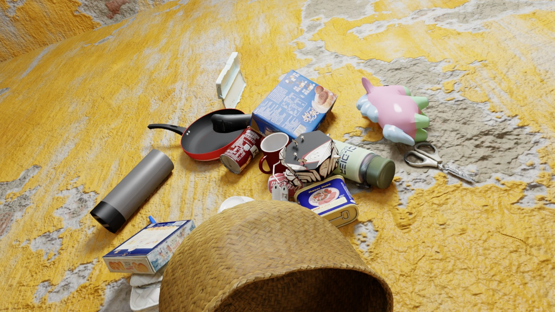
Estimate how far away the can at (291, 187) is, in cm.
92.1
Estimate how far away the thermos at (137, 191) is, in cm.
107.3
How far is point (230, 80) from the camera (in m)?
1.282
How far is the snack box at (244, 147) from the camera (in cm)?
106.6
